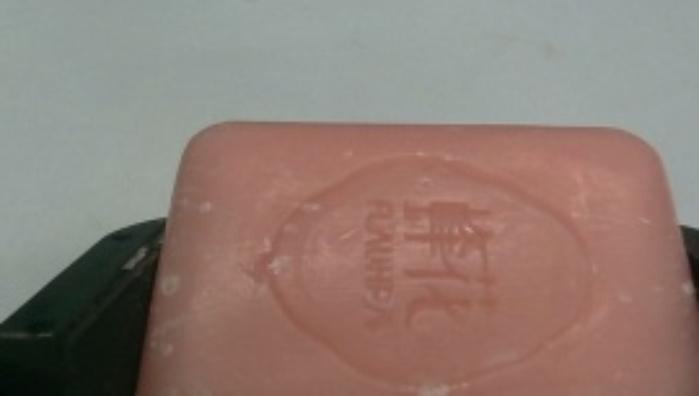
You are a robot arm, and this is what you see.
Question: Has the surface at column 182, row 337 got more than 180mm of space between it and the camera?
Answer: No.

Question: Has the soap near column 425, row 296 got more than 40mm of space between it and the camera?
Answer: Yes.

Question: Has the surface at column 200, row 86 got more than 100mm of space between it and the camera?
Answer: Yes.

Question: Has the surface at column 428, row 29 got more than 130mm of space between it and the camera?
Answer: Yes.

Question: Has the surface at column 451, row 273 got more than 100mm of space between it and the camera?
Answer: No.

Question: Has the surface at column 270, row 73 got more than 500mm of space between it and the camera?
Answer: No.

